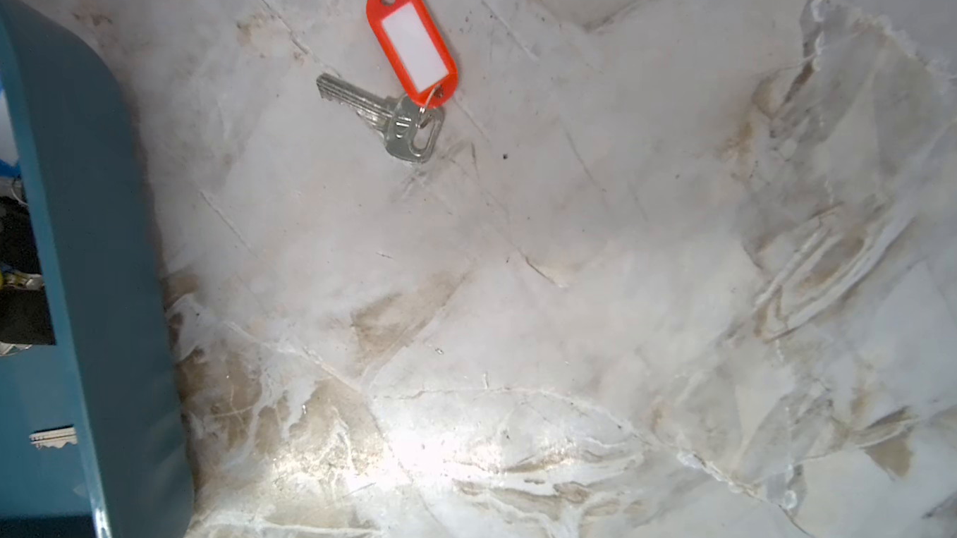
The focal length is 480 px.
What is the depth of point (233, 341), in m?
0.212
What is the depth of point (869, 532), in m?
0.214
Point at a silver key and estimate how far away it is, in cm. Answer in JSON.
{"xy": [395, 115], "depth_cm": 19.4}
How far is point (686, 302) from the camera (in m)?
0.201
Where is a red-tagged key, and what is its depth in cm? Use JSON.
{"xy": [395, 9], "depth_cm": 18.6}
